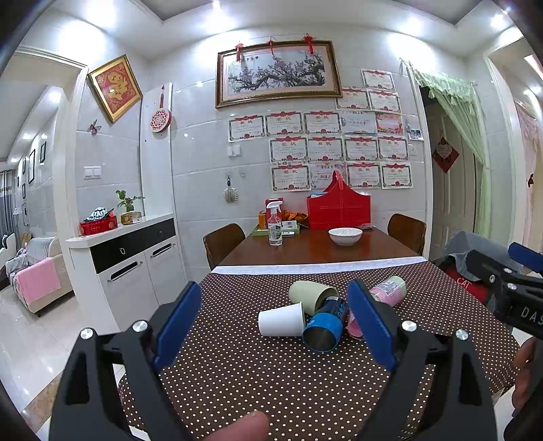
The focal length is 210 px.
range to pixel (287, 210):
1.52 m
range to pixel (356, 138):
1.35 m
range to pixel (153, 218):
1.34 m
range to pixel (221, 109):
1.42 m
range to pixel (234, 188):
1.53 m
range to pixel (269, 333):
0.37 m
